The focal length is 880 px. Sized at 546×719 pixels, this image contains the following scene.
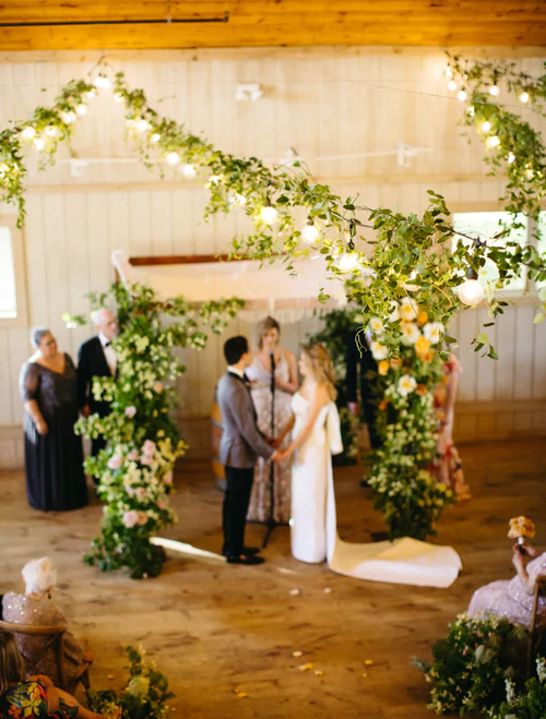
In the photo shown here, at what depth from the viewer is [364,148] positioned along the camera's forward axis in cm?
795

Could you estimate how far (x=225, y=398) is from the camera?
572 cm

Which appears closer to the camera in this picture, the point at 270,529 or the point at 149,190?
the point at 270,529

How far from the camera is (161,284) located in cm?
703

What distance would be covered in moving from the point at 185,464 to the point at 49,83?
140 inches

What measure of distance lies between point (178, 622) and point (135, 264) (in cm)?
352

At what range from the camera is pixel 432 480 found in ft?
20.2

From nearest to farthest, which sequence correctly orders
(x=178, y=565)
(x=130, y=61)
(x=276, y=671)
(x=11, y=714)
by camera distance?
1. (x=11, y=714)
2. (x=276, y=671)
3. (x=178, y=565)
4. (x=130, y=61)

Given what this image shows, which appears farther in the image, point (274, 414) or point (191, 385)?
point (191, 385)

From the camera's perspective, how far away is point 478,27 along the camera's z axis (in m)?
7.35

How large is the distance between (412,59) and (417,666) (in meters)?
5.41

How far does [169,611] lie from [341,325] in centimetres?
325

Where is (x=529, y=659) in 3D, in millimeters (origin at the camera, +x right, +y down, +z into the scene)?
(1220, 1431, 4172)

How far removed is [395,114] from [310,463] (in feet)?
12.0

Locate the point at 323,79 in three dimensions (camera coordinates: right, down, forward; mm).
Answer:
(450, -2486, 7754)

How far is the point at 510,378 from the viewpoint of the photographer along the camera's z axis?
849cm

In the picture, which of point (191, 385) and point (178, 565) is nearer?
point (178, 565)

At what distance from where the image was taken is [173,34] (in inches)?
284

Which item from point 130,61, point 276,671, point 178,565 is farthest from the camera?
point 130,61

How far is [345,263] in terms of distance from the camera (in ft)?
11.5

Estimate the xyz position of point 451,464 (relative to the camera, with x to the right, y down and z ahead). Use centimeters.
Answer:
(146, 86, 714)

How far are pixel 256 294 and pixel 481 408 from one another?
9.44 ft

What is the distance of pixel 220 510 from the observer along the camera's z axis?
698 cm
